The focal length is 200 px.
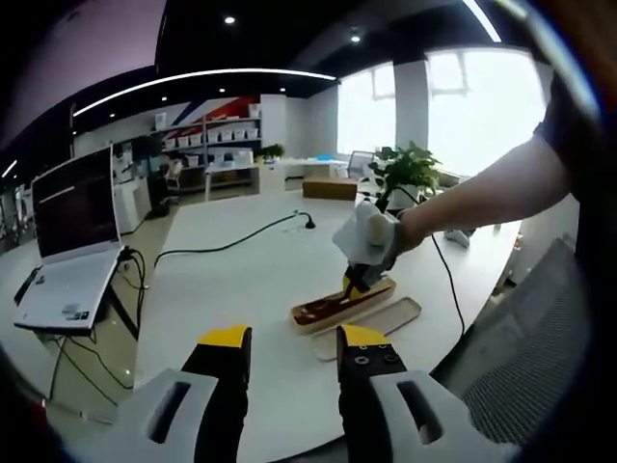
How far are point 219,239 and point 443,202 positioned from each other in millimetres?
648

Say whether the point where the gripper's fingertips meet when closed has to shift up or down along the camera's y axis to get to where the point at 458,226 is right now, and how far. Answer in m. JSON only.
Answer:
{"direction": "up", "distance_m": 0.060}

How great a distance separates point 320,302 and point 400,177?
2.954 ft

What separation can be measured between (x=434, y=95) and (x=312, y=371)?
3.426m

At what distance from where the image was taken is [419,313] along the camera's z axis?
34.6 centimetres

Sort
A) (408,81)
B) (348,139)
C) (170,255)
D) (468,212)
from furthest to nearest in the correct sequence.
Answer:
(348,139) > (408,81) > (170,255) > (468,212)

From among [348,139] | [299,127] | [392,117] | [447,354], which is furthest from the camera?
[299,127]

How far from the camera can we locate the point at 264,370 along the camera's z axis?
25.5 cm

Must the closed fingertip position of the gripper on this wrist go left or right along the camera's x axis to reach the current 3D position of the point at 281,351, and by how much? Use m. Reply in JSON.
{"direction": "left", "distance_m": 0.029}

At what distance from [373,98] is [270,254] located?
13.429 feet

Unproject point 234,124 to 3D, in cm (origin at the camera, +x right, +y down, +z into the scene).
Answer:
(-189.4, -307.8, 500.8)

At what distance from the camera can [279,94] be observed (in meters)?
5.215

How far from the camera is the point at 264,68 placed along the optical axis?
11.905ft

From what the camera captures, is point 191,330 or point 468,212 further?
point 191,330

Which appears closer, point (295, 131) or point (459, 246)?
point (459, 246)

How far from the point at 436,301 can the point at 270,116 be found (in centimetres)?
618.1

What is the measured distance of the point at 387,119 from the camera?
3.081m

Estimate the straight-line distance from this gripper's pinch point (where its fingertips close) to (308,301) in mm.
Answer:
294

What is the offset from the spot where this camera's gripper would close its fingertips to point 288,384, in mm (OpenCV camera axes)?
(-16, 167, 111)

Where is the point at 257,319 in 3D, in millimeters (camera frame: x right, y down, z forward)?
(-82, 162, 355)

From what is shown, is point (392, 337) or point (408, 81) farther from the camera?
point (408, 81)

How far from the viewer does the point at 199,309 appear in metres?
0.364

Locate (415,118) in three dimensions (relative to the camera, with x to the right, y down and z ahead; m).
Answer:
(1.754, -1.775, 2.422)

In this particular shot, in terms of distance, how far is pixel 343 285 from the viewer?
37.2cm

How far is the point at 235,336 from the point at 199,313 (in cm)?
33.3

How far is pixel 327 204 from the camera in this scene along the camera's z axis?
3.336 ft

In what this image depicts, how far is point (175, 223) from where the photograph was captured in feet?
2.655
